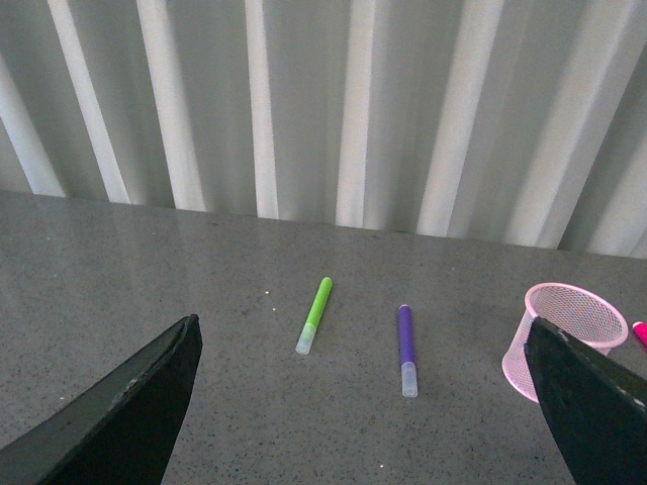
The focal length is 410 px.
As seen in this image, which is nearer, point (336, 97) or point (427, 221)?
point (336, 97)

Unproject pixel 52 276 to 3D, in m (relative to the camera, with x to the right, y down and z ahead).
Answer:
(-0.380, 0.039, 0.559)

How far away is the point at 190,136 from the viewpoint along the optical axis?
0.663 metres

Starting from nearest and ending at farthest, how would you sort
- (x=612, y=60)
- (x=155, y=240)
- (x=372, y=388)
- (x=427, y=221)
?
1. (x=372, y=388)
2. (x=612, y=60)
3. (x=155, y=240)
4. (x=427, y=221)

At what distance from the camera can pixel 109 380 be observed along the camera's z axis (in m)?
0.073

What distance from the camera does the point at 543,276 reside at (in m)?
0.610

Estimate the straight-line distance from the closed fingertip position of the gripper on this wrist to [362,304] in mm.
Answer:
438

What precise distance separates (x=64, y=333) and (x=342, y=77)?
0.500 m

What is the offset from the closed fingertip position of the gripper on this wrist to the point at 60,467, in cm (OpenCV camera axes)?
(-4.6, 0.9, -4.6)

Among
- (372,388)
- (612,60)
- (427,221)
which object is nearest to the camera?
(372,388)

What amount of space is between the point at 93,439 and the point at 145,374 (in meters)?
0.015

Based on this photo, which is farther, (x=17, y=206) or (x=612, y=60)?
(x=17, y=206)

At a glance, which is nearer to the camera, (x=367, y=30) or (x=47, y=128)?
(x=367, y=30)

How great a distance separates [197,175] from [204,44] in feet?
0.681

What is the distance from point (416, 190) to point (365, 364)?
0.354 m

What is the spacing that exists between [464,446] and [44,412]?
1.299 ft

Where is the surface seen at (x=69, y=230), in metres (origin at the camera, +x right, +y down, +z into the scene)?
(-0.425, -0.029, 0.668)

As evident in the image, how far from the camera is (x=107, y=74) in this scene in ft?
2.064

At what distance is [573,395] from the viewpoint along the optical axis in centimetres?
8.2

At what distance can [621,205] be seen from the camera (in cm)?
64.5

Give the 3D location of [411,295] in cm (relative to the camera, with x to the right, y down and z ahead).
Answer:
(12.1, 6.5, 55.6)

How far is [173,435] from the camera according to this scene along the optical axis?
0.087 m

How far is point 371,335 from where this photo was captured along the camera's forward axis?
0.485m

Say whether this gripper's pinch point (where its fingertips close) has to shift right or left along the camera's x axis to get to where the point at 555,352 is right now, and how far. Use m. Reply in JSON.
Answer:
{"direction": "right", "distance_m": 0.042}

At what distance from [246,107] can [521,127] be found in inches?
17.05

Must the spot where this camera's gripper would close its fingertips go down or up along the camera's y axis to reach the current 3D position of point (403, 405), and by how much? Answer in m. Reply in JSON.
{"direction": "down", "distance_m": 0.136}

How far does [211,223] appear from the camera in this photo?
0.707 metres
